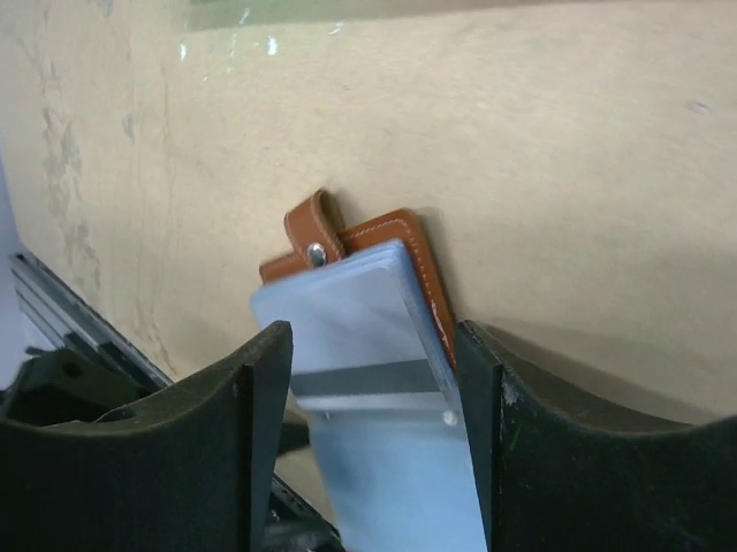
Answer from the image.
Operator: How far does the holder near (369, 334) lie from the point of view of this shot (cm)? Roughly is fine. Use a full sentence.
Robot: Relative to the camera, the holder near (369, 334) sits at a depth of 17 cm.
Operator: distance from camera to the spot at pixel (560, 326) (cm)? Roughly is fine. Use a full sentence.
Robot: The range from the camera to the spot at pixel (560, 326) is 13 cm.
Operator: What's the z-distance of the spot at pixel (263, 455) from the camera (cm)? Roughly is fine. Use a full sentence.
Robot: The spot at pixel (263, 455) lies at roughly 11 cm from the camera.
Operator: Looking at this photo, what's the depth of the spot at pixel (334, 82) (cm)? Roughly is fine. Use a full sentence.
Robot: The range from the camera to the spot at pixel (334, 82) is 17 cm.
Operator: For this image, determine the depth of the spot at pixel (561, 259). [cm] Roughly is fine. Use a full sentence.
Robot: From the look of it, the spot at pixel (561, 259) is 13 cm from the camera.
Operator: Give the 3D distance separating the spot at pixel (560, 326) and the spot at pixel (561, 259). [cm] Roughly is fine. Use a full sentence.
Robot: From the spot at pixel (560, 326) to the spot at pixel (561, 259) it is 2 cm.
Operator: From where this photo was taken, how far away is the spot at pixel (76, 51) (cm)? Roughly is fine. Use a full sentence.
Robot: The spot at pixel (76, 51) lies at roughly 31 cm from the camera.
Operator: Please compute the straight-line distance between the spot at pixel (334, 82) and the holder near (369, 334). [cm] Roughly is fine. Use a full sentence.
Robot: The straight-line distance between the spot at pixel (334, 82) and the holder near (369, 334) is 9 cm.
